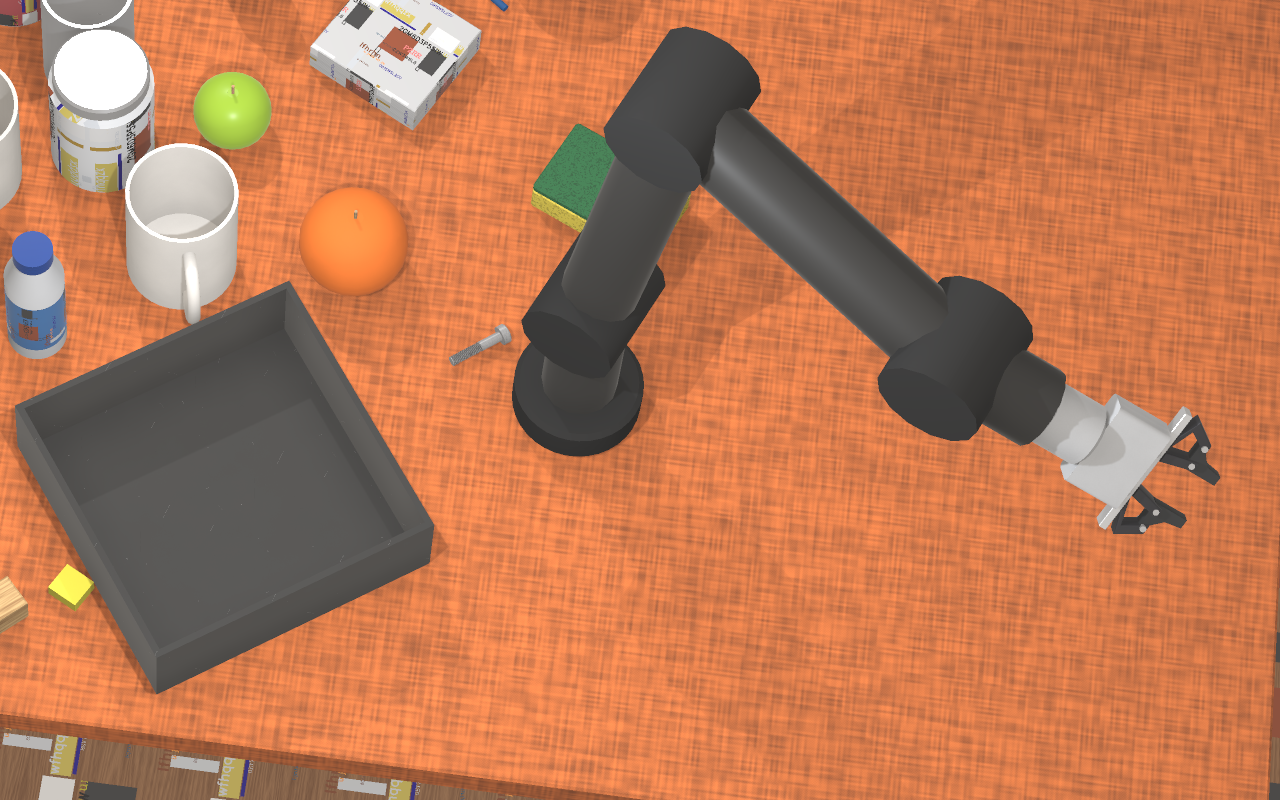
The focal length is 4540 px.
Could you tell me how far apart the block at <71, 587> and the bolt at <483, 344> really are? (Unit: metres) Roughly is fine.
0.4 m
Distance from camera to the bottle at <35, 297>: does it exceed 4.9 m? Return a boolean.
false
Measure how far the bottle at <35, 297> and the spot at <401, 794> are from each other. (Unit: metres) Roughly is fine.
0.9 m
